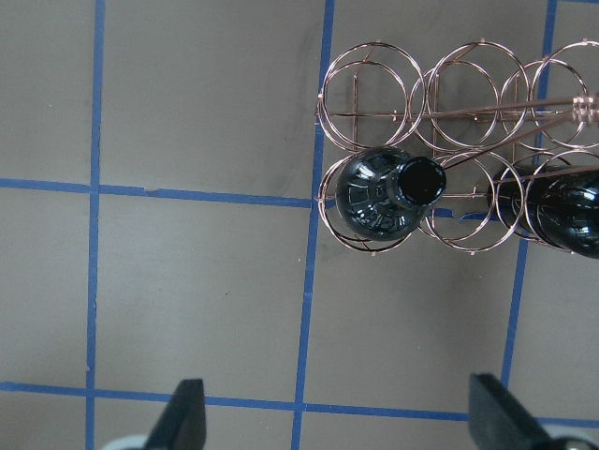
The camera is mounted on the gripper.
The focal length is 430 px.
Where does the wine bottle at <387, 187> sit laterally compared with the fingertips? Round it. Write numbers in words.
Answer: Right by four centimetres.
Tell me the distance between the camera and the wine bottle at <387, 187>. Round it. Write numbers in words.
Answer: Twenty-five centimetres.
